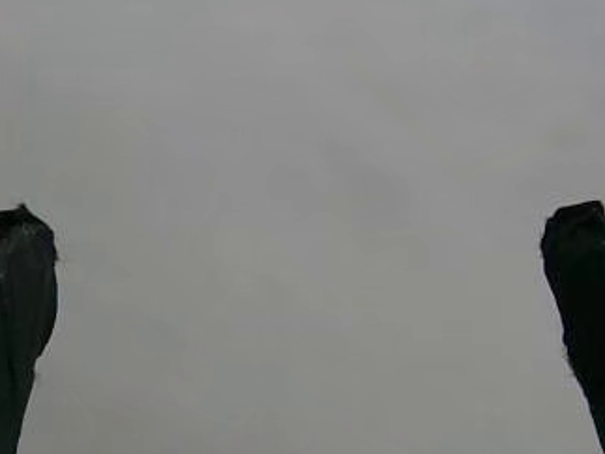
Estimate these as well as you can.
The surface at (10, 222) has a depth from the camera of 0.10 metres.
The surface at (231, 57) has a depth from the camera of 0.54 metres.
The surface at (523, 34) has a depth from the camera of 0.47 metres.
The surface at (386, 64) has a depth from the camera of 0.50 metres.
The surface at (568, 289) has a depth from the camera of 0.10 metres.
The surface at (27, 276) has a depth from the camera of 0.09 metres.
